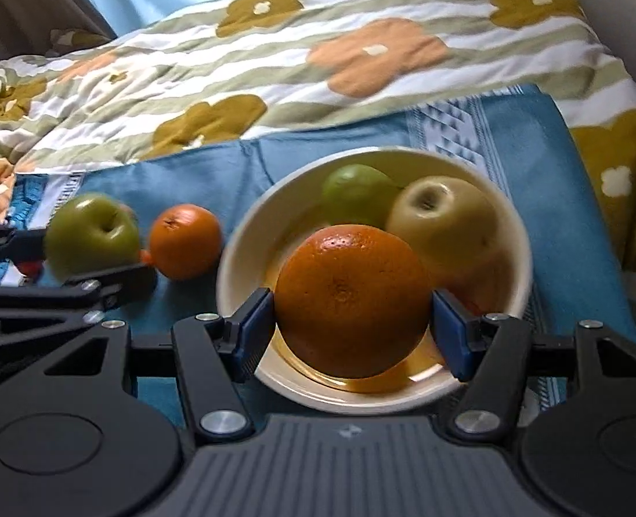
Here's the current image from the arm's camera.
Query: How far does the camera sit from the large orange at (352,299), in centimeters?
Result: About 12.3 cm.
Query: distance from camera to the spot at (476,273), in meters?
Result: About 0.246 m.
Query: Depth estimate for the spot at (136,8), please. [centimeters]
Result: About 145.8 cm.
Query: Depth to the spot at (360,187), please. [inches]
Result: About 11.4 in.
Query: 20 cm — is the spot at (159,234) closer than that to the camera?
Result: No.
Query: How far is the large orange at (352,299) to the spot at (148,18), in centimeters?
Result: About 183.9 cm.
